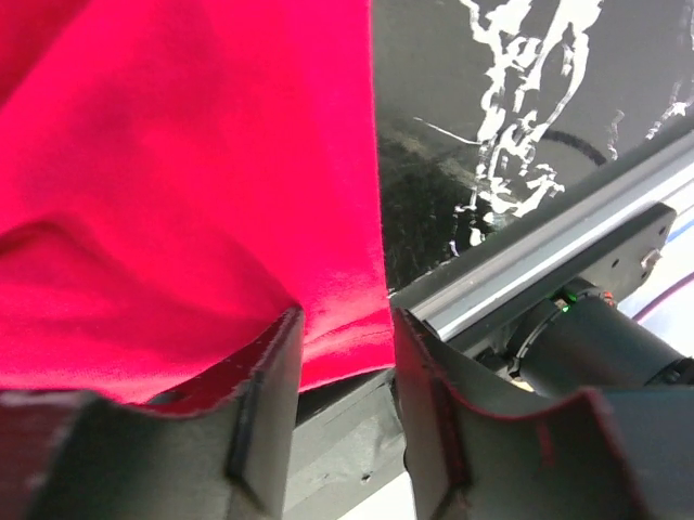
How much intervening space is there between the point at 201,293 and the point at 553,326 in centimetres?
17.5

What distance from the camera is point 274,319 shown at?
14.3cm

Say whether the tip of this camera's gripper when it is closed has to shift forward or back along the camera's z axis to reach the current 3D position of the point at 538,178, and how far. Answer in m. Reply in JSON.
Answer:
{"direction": "forward", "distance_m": 0.030}

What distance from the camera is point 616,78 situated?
16.7cm

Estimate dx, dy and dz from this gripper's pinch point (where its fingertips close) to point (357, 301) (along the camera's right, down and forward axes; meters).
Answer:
(0.004, -0.006, 0.002)

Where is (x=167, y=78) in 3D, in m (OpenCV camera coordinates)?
(-0.040, -0.041, 0.092)

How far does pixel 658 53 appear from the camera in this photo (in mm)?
172

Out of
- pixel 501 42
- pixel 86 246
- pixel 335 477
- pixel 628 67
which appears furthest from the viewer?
pixel 335 477

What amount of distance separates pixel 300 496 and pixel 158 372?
129mm

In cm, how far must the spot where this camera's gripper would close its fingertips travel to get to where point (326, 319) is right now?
0.7

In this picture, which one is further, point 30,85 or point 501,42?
point 501,42

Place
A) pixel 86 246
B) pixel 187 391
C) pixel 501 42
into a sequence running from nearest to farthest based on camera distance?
pixel 187 391 → pixel 86 246 → pixel 501 42

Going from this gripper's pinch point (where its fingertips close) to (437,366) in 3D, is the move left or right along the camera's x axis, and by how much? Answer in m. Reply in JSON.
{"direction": "right", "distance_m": 0.021}

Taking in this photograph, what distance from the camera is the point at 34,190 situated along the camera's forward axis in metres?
0.092

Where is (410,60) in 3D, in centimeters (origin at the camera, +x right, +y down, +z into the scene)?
(1.7, -5.7, 11.8)

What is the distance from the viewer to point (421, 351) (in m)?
0.103

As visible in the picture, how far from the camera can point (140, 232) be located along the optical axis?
0.110 metres

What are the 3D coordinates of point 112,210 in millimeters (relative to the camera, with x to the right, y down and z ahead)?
(-59, -13, 104)

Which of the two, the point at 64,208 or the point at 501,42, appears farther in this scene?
the point at 501,42

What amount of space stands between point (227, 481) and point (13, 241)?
7.9cm

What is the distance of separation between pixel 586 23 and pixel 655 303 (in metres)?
0.234

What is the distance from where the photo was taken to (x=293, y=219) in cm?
12.5

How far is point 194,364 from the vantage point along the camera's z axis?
0.140 m

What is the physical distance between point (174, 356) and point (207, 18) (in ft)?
0.319

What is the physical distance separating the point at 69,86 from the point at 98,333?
0.066m

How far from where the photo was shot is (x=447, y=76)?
128mm
